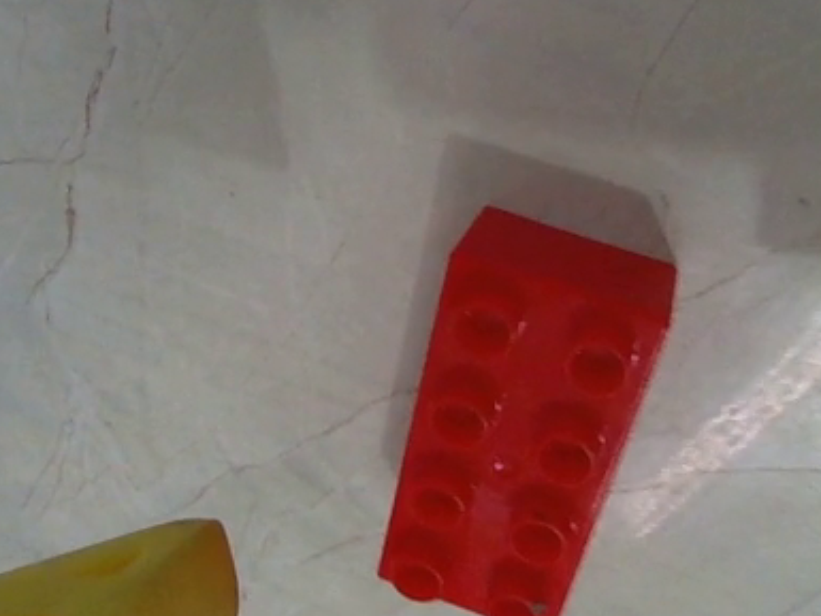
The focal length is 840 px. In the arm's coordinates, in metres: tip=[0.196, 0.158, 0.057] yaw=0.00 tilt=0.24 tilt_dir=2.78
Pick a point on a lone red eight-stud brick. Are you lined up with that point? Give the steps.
Lone red eight-stud brick: pixel (532, 414)
Going straight down, the gripper lands at: (589, 417)
Error right in the picture: about -0.009 m
Error up in the picture: about -0.001 m
Picture right, in the arm's axes = (cos(yaw), sin(yaw)) = (cos(0.00), sin(0.00)) = (1.000, 0.000)
Picture up, in the arm's axes = (-sin(yaw), cos(yaw)) = (0.000, 1.000)
Move = error right * picture right + error up * picture up = -0.009 * (1.000, 0.000) + (-0.001) * (0.000, 1.000) = (-0.009, -0.001) m
Goal = tip + move = (0.196, 0.158) + (-0.009, -0.001) = (0.187, 0.157) m
Distance to move = sqrt((-0.009)^2 + (-0.001)^2) = 0.009 m
Lined up (within 0.02 m)? 0.009 < 0.02, so yes
